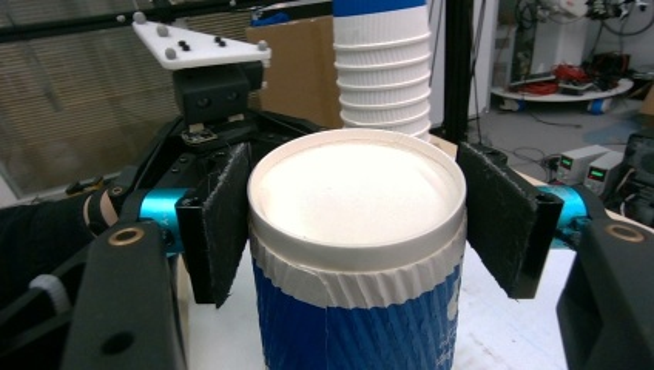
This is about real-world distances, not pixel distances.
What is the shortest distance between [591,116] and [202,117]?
9.719ft

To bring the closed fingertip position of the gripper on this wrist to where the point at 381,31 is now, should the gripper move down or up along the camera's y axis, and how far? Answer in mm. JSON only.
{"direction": "up", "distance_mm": 120}

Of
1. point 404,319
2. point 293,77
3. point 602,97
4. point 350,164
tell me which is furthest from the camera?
point 602,97

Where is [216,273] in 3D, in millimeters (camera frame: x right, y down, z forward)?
(-27, 21, 80)

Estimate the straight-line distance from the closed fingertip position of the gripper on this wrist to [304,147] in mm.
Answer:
25

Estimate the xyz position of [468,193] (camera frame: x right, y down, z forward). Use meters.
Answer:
(0.042, 0.003, 0.101)

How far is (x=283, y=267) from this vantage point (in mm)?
81

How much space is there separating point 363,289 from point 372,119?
0.214 m

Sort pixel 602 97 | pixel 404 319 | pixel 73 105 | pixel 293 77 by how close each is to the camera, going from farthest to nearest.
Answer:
1. pixel 602 97
2. pixel 73 105
3. pixel 293 77
4. pixel 404 319

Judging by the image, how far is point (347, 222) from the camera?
0.085 meters

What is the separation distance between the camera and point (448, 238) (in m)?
0.083

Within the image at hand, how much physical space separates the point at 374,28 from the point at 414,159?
0.182 metres

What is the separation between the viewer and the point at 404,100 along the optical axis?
266mm

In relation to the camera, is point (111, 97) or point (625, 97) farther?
point (625, 97)

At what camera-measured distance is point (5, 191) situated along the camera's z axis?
2130 millimetres

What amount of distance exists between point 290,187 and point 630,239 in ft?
0.253

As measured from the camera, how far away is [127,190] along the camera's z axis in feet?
0.596

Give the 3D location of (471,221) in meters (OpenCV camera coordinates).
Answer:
(0.043, 0.011, 0.100)

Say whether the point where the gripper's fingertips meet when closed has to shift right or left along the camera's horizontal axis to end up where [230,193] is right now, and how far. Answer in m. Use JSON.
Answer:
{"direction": "left", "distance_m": 0.034}

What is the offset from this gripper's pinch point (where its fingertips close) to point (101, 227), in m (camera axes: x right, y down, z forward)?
(-0.196, 0.029, 0.163)

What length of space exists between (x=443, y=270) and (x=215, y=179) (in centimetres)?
6.1

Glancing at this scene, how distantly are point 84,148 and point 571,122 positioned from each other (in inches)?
130.83

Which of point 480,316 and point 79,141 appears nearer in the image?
point 480,316

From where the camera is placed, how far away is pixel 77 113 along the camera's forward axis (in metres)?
2.085

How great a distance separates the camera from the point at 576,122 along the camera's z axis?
232.8 cm

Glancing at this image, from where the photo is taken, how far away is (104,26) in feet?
3.362

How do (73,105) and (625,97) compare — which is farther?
(625,97)
